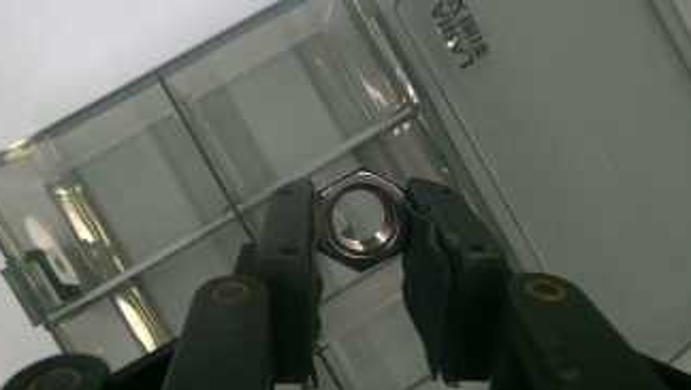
Q1. How far off is the flat lid @ column 572, row 124 from whoever took this picture?
A1. 18.3 cm

Q2. For this image, determine the depth of the open compartment box @ column 188, row 197.
A2. 17.1 cm

Q3. If you measured straight from the surface at column 521, row 7 to the open compartment box @ column 188, row 197 with a ruler, what would you get?
A3. 14.4 cm

Q4. Are the camera and the surface at column 178, row 75 separated by more than 30 cm? Return a boolean.
A4. False

Q5. how far away is the surface at column 363, row 335 from the camera in this shot
A5. 18.3 cm

Q6. How much more remote from the camera is the surface at column 621, row 241 than the surface at column 22, row 160?
A6. 2.5 cm

